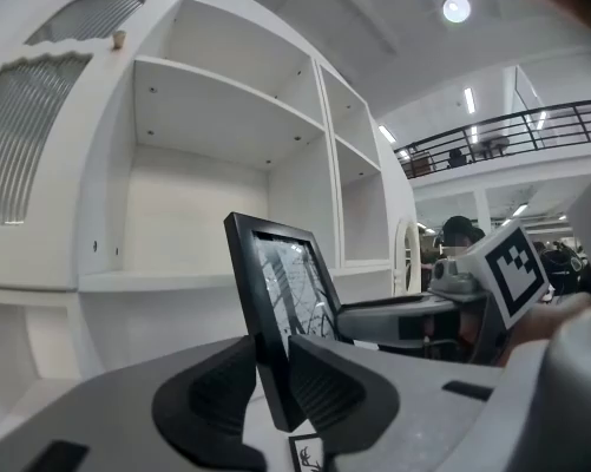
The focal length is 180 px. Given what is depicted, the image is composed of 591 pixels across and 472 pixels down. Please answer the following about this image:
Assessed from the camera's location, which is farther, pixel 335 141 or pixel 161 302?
pixel 335 141

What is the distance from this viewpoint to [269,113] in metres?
0.321

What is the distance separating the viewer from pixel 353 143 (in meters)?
0.665

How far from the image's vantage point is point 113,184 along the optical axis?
0.198m

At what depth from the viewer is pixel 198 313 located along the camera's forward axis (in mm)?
377

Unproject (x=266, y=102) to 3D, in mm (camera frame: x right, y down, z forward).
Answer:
(-48, -250, 290)

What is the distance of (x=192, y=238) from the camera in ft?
1.271

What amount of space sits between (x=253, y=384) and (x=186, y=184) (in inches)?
17.72

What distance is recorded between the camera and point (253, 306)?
0.109m

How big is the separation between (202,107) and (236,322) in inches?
20.26

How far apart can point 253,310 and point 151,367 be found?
0.068 m

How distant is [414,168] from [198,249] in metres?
4.948

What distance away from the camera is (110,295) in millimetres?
249

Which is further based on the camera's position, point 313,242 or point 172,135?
point 172,135

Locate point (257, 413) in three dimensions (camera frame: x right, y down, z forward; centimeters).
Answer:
(-10.4, 56.6, 40.2)

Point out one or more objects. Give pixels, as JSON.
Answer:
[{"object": "round lamp", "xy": [457, 8]}]

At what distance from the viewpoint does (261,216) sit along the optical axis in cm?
52.6

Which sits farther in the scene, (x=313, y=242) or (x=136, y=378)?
(x=313, y=242)
